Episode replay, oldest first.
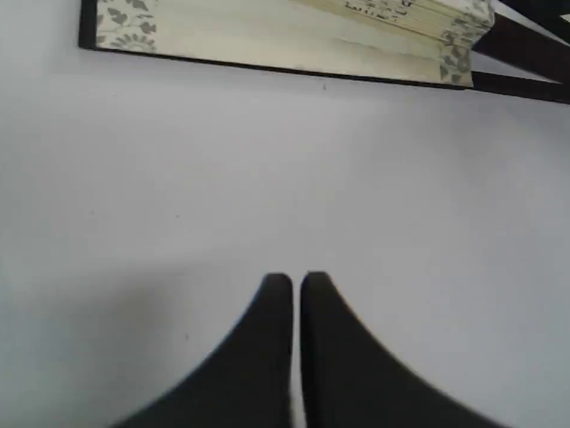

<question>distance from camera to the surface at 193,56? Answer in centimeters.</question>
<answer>23.0cm.</answer>
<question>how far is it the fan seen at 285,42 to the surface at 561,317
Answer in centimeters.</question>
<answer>19.8cm.</answer>
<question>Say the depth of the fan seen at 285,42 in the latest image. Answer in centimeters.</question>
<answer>24.9cm.</answer>
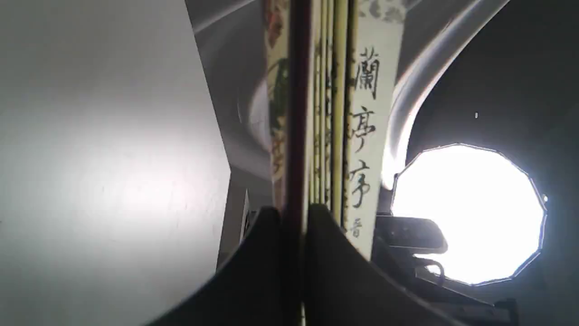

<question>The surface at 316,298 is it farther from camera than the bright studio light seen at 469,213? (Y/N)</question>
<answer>N.</answer>
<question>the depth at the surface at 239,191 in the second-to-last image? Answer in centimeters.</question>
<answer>23.1cm.</answer>
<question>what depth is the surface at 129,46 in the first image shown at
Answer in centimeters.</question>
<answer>22.1cm.</answer>
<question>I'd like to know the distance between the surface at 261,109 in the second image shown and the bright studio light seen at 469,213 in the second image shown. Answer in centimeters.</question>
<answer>155.4cm.</answer>
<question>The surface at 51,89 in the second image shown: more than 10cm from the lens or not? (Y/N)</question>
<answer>Y.</answer>
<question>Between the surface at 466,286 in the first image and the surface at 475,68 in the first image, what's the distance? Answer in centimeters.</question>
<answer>11.8cm.</answer>
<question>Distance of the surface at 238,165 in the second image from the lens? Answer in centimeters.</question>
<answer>248.4cm.</answer>
